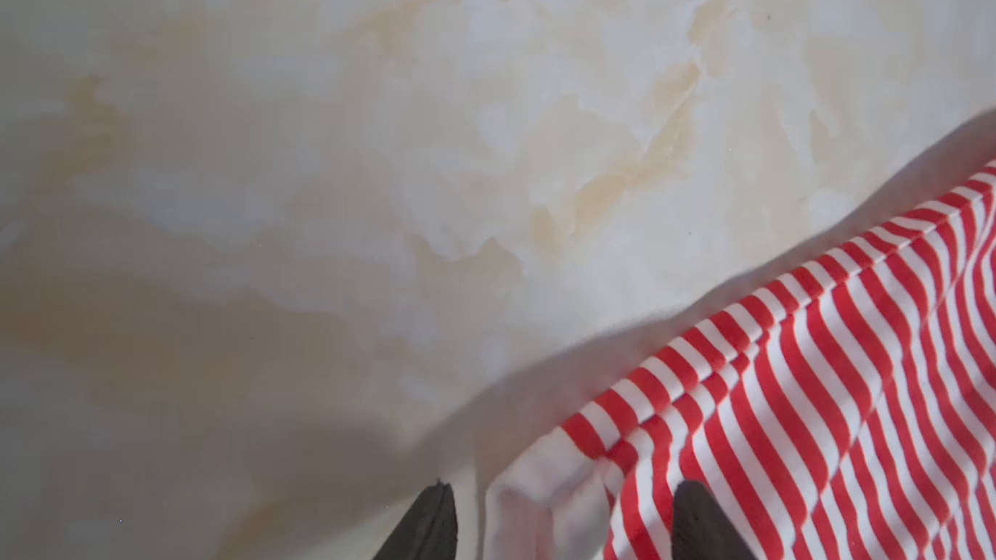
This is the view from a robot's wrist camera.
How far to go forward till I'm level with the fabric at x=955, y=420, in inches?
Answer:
About 2.1 in along the axis.
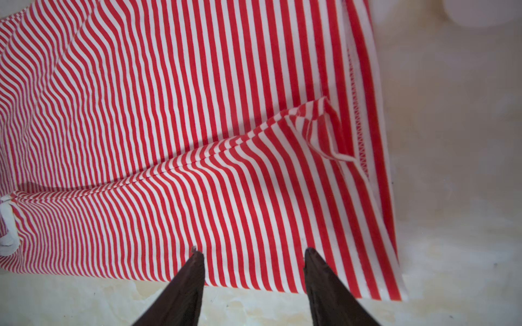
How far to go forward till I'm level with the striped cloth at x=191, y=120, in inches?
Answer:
About 3.5 in along the axis.
